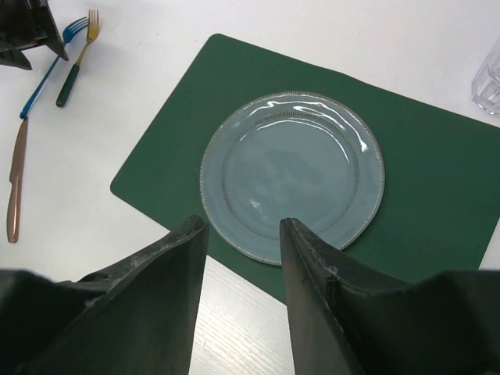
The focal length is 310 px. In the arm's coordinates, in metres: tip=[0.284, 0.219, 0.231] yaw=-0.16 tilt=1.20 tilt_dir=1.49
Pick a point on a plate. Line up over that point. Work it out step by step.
Plate: pixel (294, 154)
Spot straight below the gripper: (285, 261)
Gap right in the picture ≈ 0.015 m
Gap up in the picture ≈ 0.131 m
Picture right, in the arm's axes = (cos(yaw), sin(yaw)) = (cos(-0.16), sin(-0.16)) = (0.987, -0.159)
Picture up, in the arm's axes = (-sin(yaw), cos(yaw)) = (0.159, 0.987)
Move = gap right × picture right + gap up × picture up = 0.015 × (0.987, -0.159) + 0.131 × (0.159, 0.987) = (0.036, 0.127) m
New position = tip + move = (0.284, 0.219) + (0.036, 0.127) = (0.320, 0.346) m
Length of the move = √(0.036² + 0.127²) = 0.132 m
Lined up already (within 0.02 m)? 0.132 ≥ 0.02, so no
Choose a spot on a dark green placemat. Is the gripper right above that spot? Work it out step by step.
Dark green placemat: pixel (434, 222)
Spot straight below the gripper: (285, 261)
Gap right in the picture ≈ 0.166 m
Gap up in the picture ≈ 0.040 m
Picture right, in the arm's axes = (cos(yaw), sin(yaw)) = (cos(-0.16), sin(-0.16)) = (0.987, -0.159)
Picture up, in the arm's axes = (-sin(yaw), cos(yaw)) = (0.159, 0.987)
Move = gap right × picture right + gap up × picture up = 0.166 × (0.987, -0.159) + 0.040 × (0.159, 0.987) = (0.170, 0.013) m
New position = tip + move = (0.284, 0.219) + (0.170, 0.013) = (0.454, 0.232) m
Length of the move = √(0.170² + 0.013²) = 0.170 m
Lined up (within 0.02 m)? 0.170 ≥ 0.02, so no
